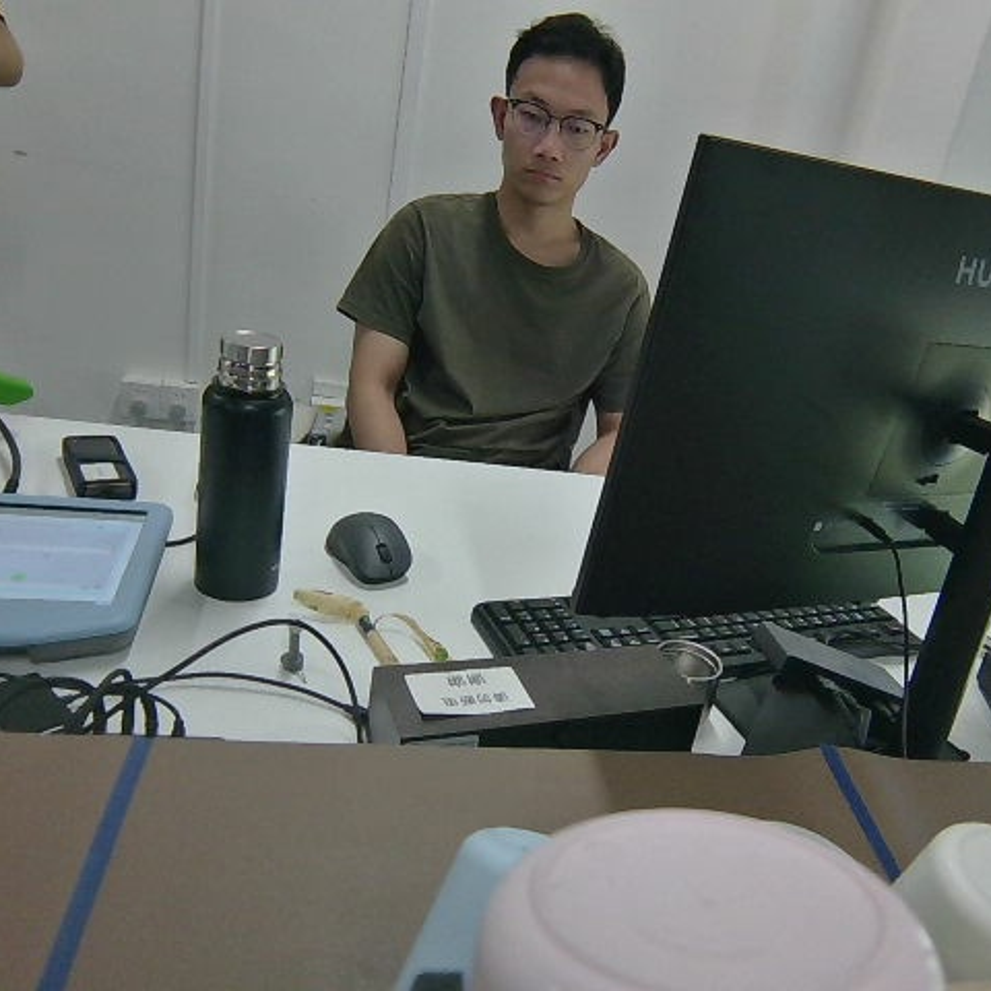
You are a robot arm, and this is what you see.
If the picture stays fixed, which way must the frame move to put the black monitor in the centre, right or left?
Right.

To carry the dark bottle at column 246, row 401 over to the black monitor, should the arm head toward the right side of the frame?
Yes.

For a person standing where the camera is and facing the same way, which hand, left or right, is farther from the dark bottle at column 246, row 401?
Right.

